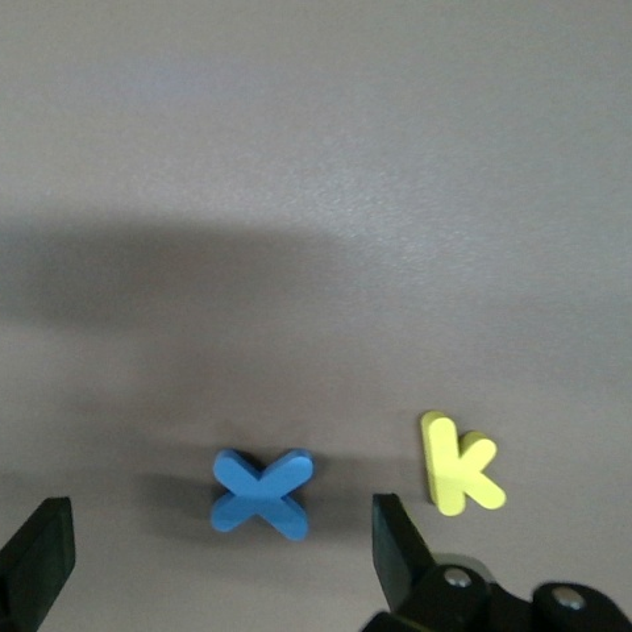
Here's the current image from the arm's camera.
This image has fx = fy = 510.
In this picture, the blue X-shaped letter located at [256, 493] is left of the gripper or right? Right.
How far left or right of the fingertips is the yellow letter located at [457, 464]? Right: 75mm.
How far should the fingers shift up or down, in the wrist frame, to be in line with the blue X-shaped letter located at [256, 493]? Up: 5mm.
